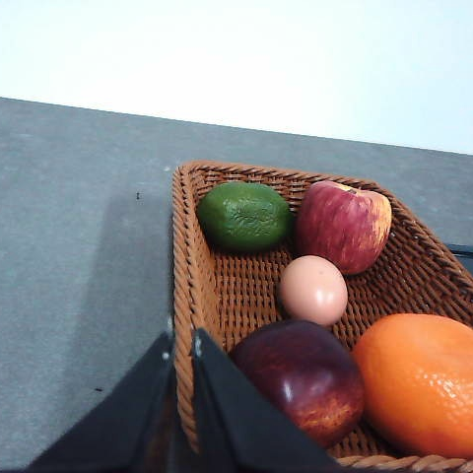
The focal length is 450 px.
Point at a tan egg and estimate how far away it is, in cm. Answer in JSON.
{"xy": [313, 290], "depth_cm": 28.7}
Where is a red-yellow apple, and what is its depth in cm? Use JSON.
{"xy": [343, 225], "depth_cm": 33.4}
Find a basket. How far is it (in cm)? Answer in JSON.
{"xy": [195, 297], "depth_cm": 23.6}
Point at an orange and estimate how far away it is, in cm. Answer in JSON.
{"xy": [431, 385], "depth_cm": 20.6}
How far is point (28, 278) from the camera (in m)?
0.326
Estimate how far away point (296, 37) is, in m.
0.643
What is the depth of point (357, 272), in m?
0.353
